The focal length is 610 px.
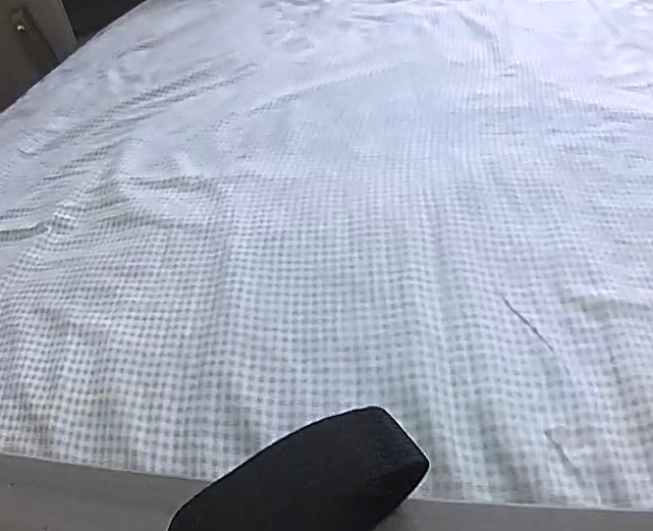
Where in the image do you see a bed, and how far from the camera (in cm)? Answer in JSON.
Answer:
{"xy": [435, 213], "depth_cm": 40.5}

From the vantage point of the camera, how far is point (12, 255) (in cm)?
46.2

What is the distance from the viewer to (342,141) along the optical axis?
51.2 centimetres

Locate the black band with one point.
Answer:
[298, 522]

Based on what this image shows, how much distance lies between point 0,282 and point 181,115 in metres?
0.27

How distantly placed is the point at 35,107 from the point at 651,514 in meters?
0.83

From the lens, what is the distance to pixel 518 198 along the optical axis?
414mm

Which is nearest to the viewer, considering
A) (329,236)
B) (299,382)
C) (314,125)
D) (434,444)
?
(434,444)

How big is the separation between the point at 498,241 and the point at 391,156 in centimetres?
13.7

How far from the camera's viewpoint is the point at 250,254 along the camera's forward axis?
1.310 feet

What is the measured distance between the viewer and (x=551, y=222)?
15.35 inches

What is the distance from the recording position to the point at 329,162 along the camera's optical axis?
48.5cm

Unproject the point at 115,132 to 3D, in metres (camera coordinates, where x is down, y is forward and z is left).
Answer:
(-0.151, 0.613, 0.221)

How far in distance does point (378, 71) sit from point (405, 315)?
377 mm

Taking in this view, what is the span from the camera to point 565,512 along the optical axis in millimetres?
144

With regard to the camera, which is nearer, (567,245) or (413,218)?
(567,245)

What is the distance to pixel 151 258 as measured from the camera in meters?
0.42

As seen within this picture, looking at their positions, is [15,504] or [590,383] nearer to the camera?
[15,504]

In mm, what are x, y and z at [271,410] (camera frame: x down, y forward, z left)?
(74, 302, 28)
